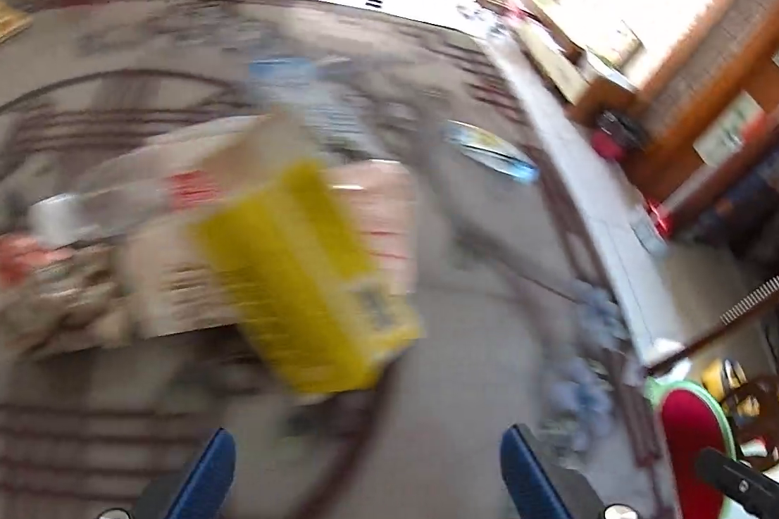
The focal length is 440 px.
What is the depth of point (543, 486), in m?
0.087
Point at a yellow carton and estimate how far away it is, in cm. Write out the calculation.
Pixel: (303, 270)
Edges: (231, 301), (355, 228)
Apparent size = √((355 - 231)² + (301 - 228)²) = 144 px
Physical size ≈ 7.0 cm
Depth = focal length × physical size / apparent size = 440 × 7.0 / 144 = 21.4 cm
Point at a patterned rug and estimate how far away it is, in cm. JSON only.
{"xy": [444, 311], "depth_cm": 29.5}
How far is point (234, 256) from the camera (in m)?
0.187
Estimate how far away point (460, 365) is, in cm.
28.0
